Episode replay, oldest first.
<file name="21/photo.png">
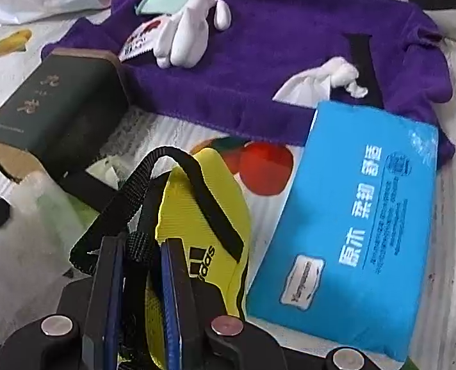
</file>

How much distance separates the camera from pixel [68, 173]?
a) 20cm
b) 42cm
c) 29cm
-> c
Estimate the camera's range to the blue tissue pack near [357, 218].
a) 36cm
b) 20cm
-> b
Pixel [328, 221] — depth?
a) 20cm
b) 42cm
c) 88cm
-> a
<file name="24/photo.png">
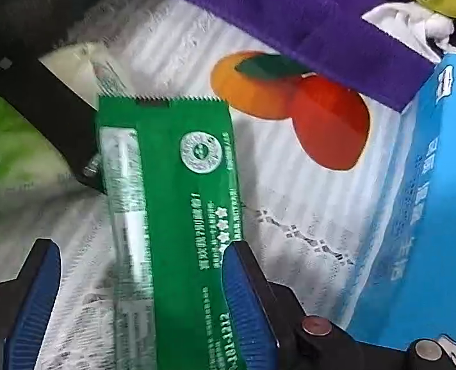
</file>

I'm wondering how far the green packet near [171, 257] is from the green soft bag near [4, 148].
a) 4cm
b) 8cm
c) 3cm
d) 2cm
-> b
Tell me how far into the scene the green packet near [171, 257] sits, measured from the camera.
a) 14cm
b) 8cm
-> a
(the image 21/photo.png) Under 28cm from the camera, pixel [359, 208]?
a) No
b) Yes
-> b
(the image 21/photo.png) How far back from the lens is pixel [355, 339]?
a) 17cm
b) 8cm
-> a
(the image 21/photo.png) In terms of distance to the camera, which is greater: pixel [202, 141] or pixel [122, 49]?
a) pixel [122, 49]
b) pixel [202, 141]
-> a
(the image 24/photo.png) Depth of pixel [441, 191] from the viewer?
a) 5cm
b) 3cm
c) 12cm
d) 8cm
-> c
